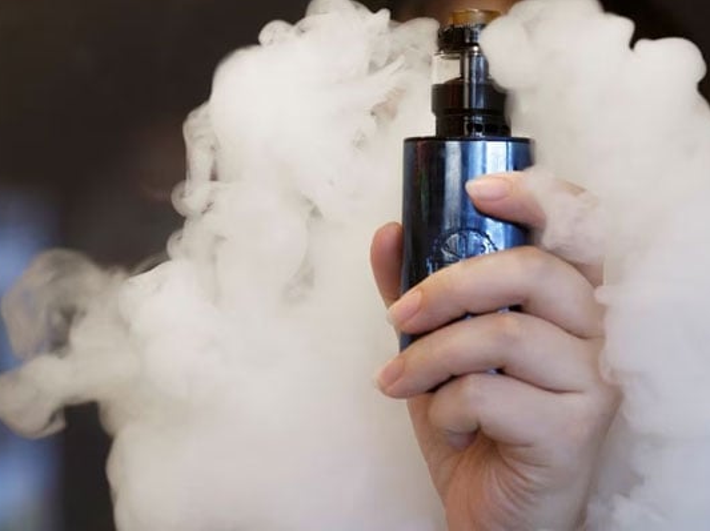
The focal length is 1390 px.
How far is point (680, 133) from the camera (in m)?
0.526
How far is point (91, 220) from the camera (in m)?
0.713
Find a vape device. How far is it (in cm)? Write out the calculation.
Position in the image: (458, 159)
Endpoints: (413, 340), (477, 9)
Size in the image = sqrt((477 - 413)^2 + (340 - 9)^2) = 337 px
Physical size ≈ 11.8 cm
Distance from the camera = focal length * physical size / size in the image = 1390 * 11.8 / 337 = 48.7 cm
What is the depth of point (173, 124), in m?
0.703
